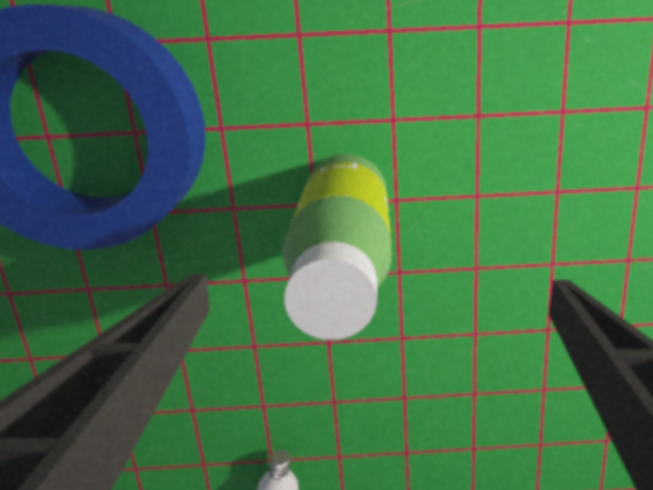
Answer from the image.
### From this vantage point, how far off is the bulb at (278,485)?
32.9 cm.

### Can you tell if the bottle at (338,247) is closer to the camera than point (88,288)? Yes or no?
Yes.

### Camera-to-point (159,477) range?
36.0 cm.

### How much distance separates the camera from point (598,75)?
22.7 cm.

### Quick one: depth of point (502,152)?
24.8 cm.

### Along the viewing direction, how far away is point (474,299)?
28.6 cm.

